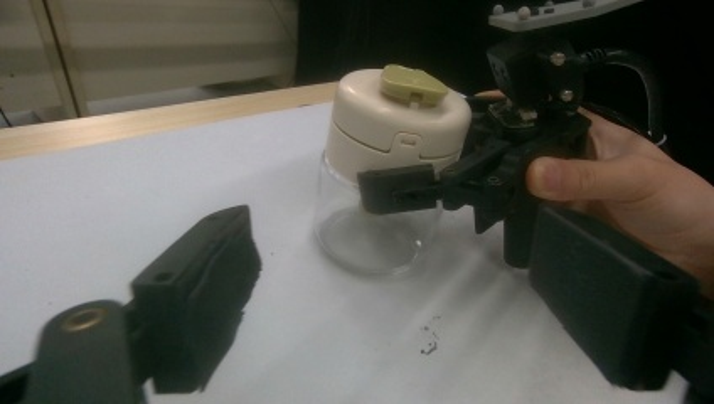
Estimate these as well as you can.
Prompt: Which object has the greater depth, the point at (256,46) or the point at (273,340)?
[A] the point at (256,46)
[B] the point at (273,340)
Response: [A]

Prompt: Which object has the greater depth, the point at (44,255) or the point at (534,152)?
[A] the point at (44,255)
[B] the point at (534,152)
Response: [A]

Prompt: Which object has the greater depth, the point at (251,96) or the point at (612,241)?
[A] the point at (251,96)
[B] the point at (612,241)
Response: [A]

